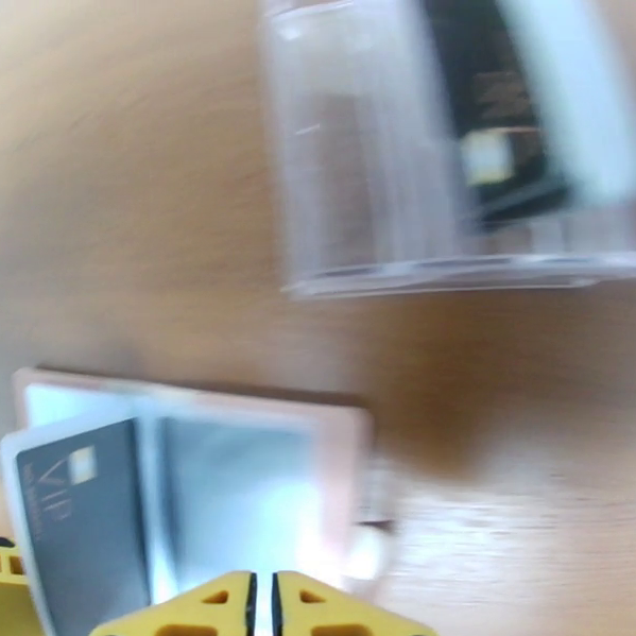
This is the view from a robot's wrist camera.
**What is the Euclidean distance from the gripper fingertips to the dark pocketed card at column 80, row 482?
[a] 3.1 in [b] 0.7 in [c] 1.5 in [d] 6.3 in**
a

